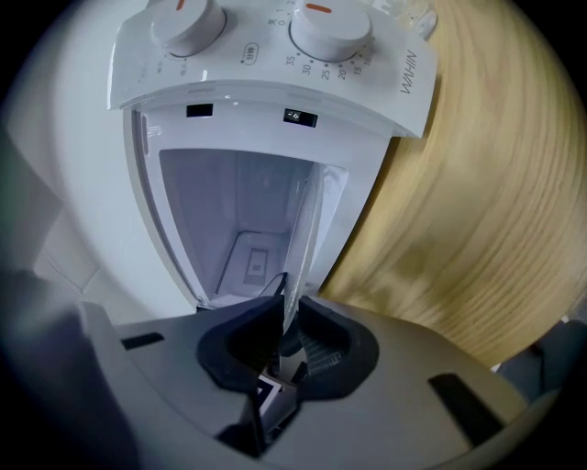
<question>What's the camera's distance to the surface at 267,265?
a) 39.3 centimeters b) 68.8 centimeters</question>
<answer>a</answer>
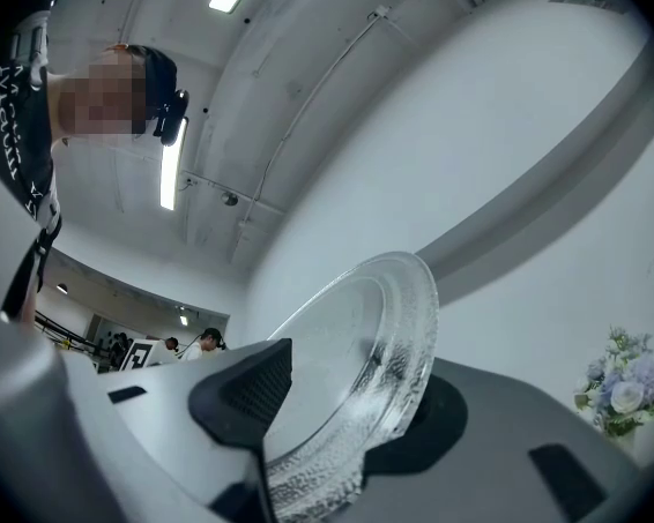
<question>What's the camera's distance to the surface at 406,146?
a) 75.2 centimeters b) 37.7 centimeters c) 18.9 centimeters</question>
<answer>a</answer>
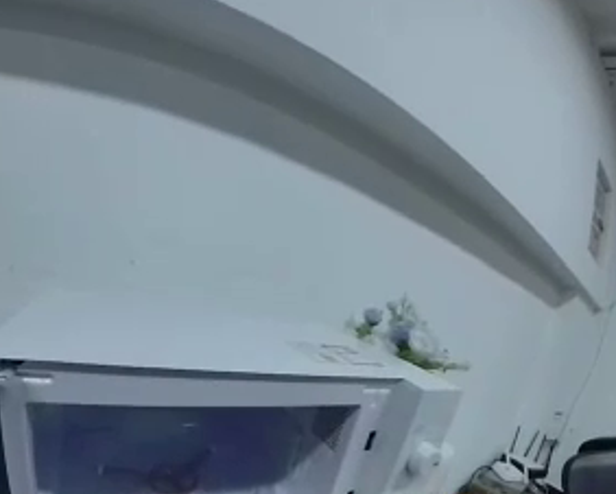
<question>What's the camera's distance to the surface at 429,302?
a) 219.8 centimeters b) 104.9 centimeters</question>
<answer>b</answer>
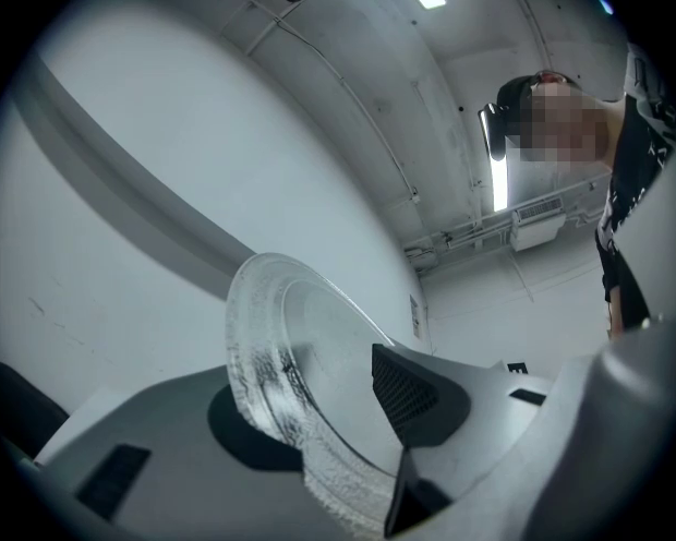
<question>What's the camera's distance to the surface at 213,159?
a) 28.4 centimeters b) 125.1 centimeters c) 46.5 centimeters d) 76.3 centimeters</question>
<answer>c</answer>
